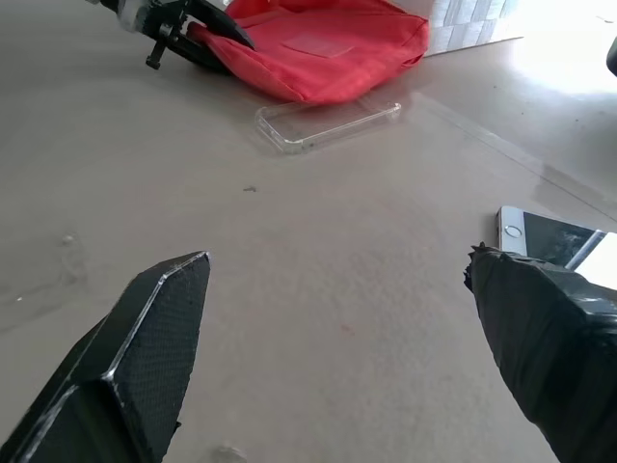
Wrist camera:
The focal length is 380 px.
The distance between the camera and the phone @ (549, 236) comes out to 0.240 m.
The image puts pixel (270, 336) at a depth of 0.186 m.
The front-to-back separation from pixel (380, 367) back to pixel (390, 95) is 0.202 m.
The distance between the lens and the case @ (328, 124) is 0.333 m.
In this image, the depth of pixel (323, 204) is roughly 0.260 m.
